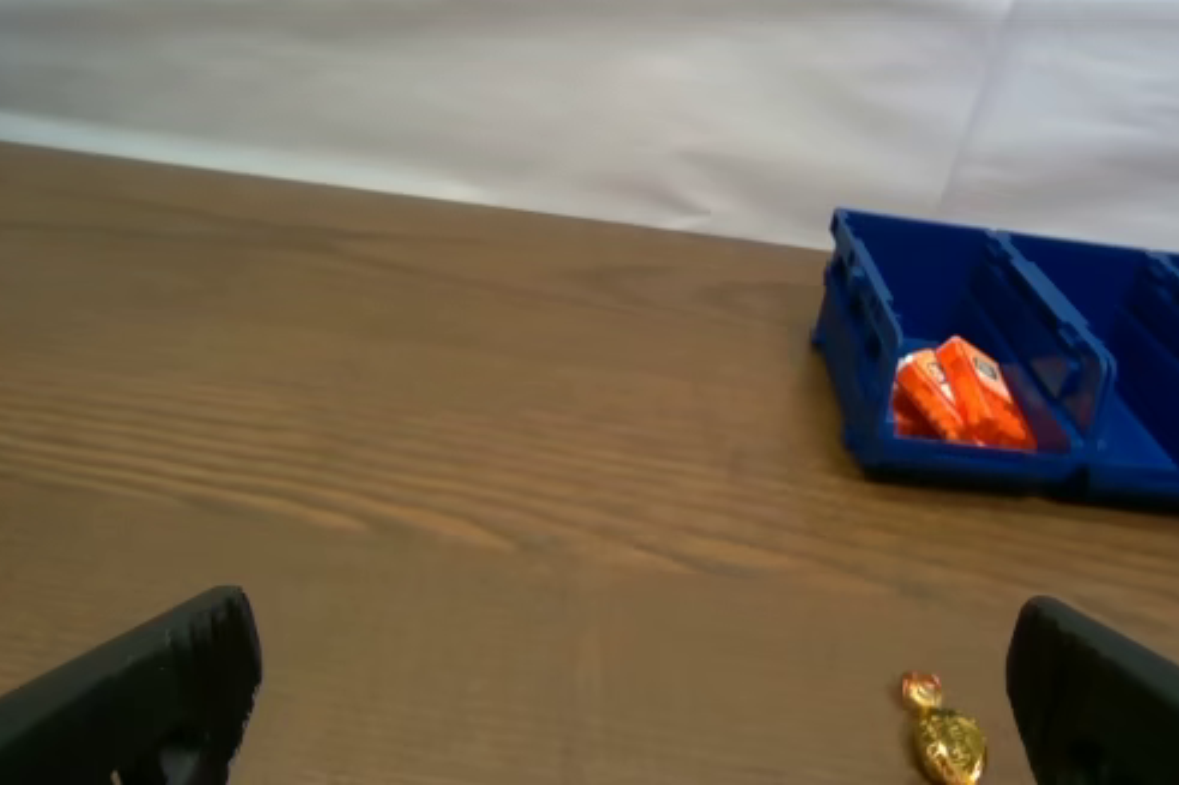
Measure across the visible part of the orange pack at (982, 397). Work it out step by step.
Real size ≈ 6.2 cm
Opposite edges: (952, 337), (1008, 448)
Size in the image = √((1008 - 952)² + (448 - 337)²) = 124 px
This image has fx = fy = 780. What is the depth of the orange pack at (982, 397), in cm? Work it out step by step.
Depth = focal length × real size / size in the image = 780 × 6.2 / 124 = 39.0 cm
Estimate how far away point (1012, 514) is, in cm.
37.4
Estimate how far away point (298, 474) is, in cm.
34.5
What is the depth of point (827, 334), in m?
0.460
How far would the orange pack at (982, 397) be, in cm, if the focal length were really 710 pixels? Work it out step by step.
Depth = focal length × real size / size in the image = 710 × 6.2 / 124 = 35.5 cm
